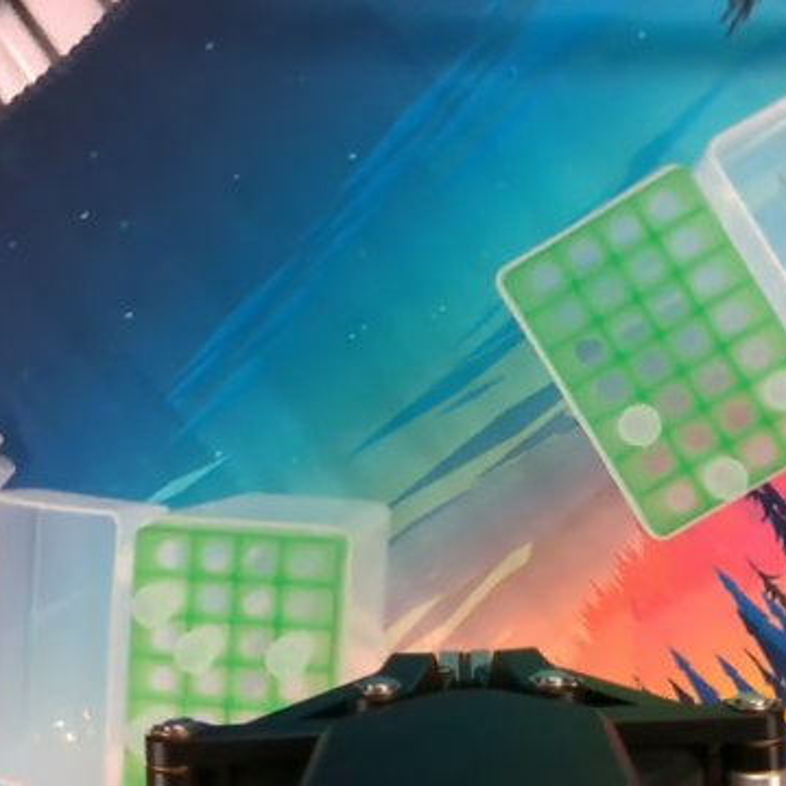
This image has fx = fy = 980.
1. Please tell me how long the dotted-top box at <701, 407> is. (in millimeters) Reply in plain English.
Lengthwise, the dotted-top box at <701, 407> comes in at around 122 millimeters.
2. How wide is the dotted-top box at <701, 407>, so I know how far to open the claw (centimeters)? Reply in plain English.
The true width of the dotted-top box at <701, 407> is 8.4 centimeters.
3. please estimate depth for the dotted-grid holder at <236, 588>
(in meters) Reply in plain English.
From where the picture was taken, the dotted-grid holder at <236, 588> is about 0.396 meters away.
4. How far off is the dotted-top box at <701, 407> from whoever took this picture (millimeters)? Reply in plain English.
The distance from the camera to the dotted-top box at <701, 407> is 381 millimeters.
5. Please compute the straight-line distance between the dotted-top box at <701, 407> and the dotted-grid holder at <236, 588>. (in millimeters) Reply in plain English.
The segment joining the dotted-top box at <701, 407> and the dotted-grid holder at <236, 588> has a length of 198 millimeters.
